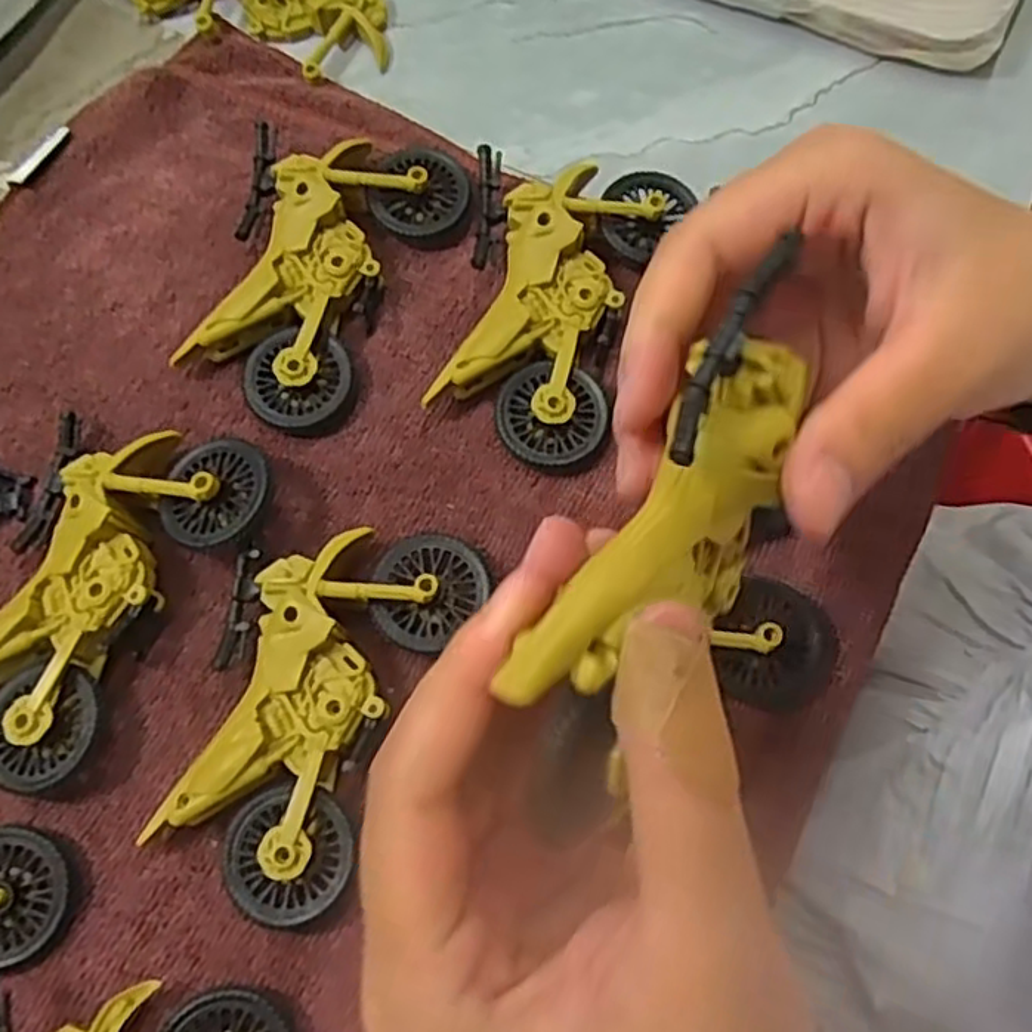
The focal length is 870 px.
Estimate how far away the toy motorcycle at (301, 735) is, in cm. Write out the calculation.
Opposite edges: (433, 532), (245, 915)
True size ~ 12.7 cm
Size in pixels = sqrt((433 - 245)**2 + (915 - 532)**2) = 427 px
Depth = focal length * true size / size in pixels = 870 * 12.7 / 427 = 25.9 cm
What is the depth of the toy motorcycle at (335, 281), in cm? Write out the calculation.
Opposite edges: (432, 149), (265, 422)
True size ~ 11.3 cm
Size in pixels = sqrt((432 - 265)**2 + (422 - 149)**2) = 320 px
Depth = focal length * true size / size in pixels = 870 * 11.3 / 320 = 30.7 cm
